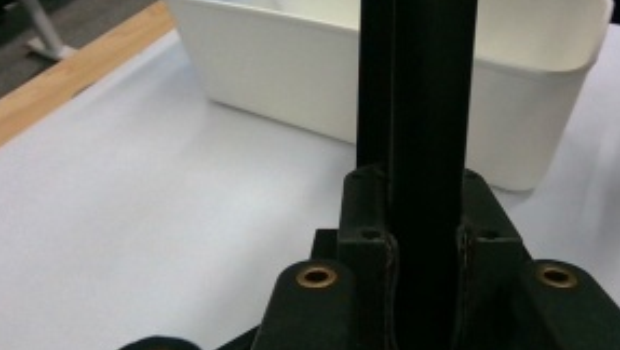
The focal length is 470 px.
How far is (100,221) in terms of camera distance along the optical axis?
0.315 m

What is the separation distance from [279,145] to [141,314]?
143 millimetres

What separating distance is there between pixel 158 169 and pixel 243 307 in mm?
133

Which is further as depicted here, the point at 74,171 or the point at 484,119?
the point at 74,171

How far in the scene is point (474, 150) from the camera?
26.9cm

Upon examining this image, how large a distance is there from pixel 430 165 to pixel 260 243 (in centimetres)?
22.2

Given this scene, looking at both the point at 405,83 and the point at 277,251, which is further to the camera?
the point at 277,251

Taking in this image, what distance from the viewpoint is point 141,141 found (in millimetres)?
367

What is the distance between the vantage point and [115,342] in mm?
253

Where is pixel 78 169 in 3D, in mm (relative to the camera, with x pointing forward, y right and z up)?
(353, -162, 3)

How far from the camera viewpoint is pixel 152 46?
466mm

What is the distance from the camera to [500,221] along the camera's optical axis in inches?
3.04

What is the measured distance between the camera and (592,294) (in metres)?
0.063

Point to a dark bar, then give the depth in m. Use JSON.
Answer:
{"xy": [420, 145], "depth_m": 0.071}

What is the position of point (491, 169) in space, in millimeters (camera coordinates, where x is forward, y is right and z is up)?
(272, 109, 3)

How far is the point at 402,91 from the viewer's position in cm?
6.9

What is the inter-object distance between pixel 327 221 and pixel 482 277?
21.7cm

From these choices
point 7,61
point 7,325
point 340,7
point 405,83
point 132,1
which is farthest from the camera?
point 132,1
